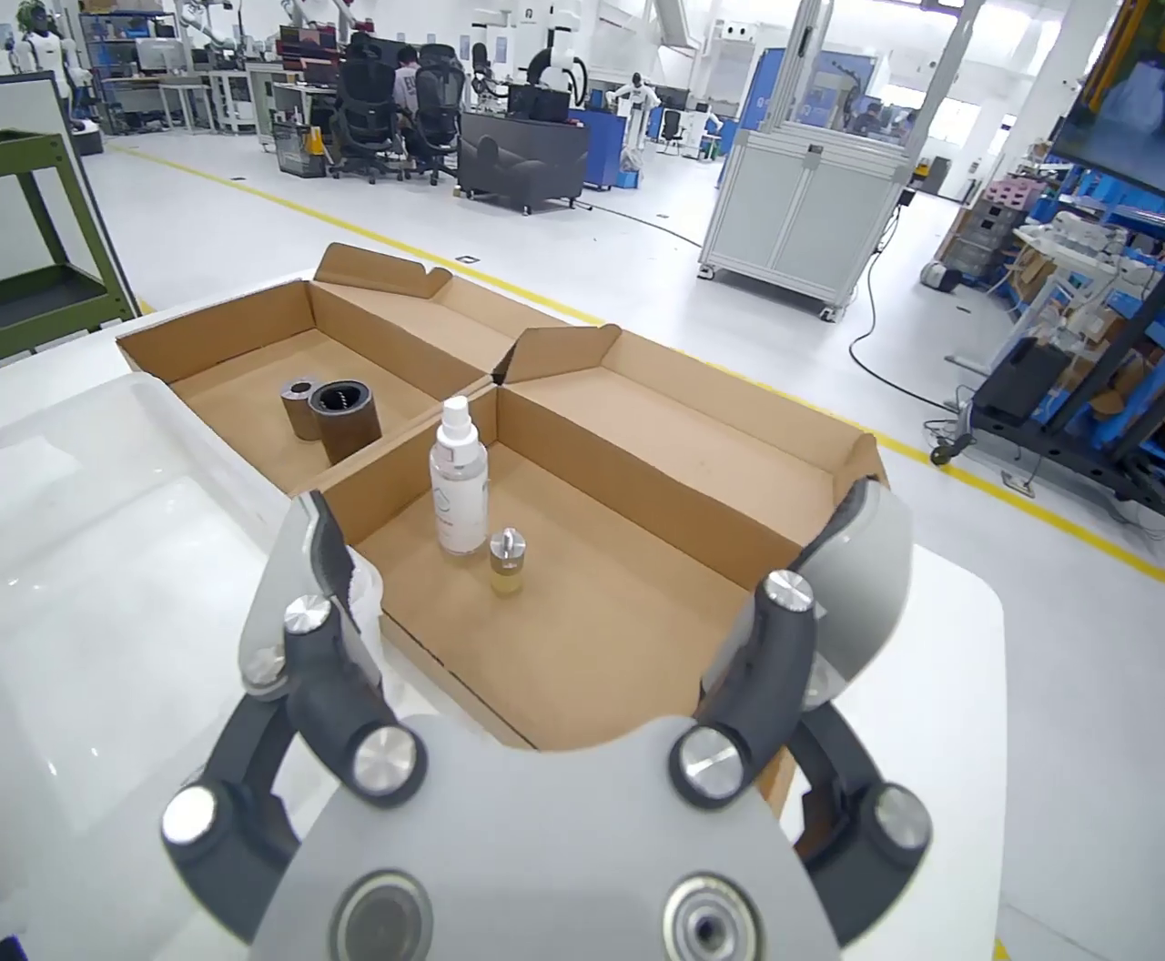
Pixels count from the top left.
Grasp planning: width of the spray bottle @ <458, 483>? 3.8 cm.
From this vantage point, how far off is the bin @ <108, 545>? 32.1 cm.
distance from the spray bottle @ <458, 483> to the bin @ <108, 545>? 29.0 cm.
